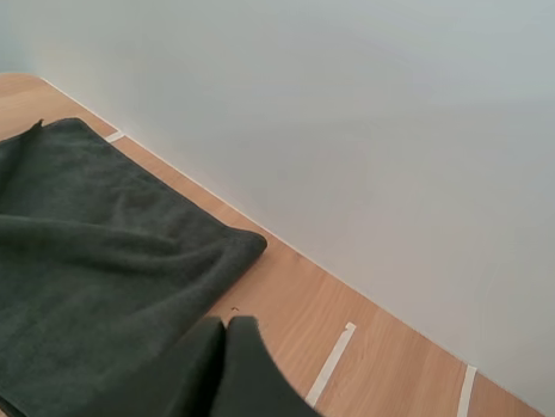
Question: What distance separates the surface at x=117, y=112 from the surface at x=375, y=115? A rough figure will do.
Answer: 0.41 m

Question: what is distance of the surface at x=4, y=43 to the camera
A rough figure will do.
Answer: 0.77 m

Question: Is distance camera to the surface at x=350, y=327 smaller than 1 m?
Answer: yep

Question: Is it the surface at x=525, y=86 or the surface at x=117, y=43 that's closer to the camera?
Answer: the surface at x=525, y=86

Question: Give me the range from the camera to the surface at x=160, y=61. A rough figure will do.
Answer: 0.62 m

